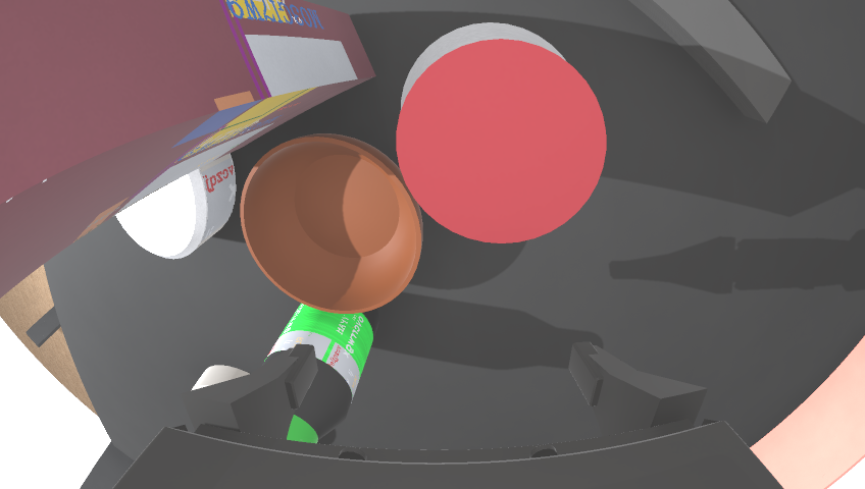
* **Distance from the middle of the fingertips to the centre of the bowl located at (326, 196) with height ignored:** 6 cm
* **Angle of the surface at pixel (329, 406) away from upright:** 28 degrees
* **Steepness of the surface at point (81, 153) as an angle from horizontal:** 90 degrees
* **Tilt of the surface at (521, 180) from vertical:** 90 degrees
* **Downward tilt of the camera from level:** 61 degrees
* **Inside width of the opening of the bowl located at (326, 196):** 8 cm
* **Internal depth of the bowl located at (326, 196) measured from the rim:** 3 cm
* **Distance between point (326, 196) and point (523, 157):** 14 cm
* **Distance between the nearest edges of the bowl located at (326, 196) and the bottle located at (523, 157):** 2 cm
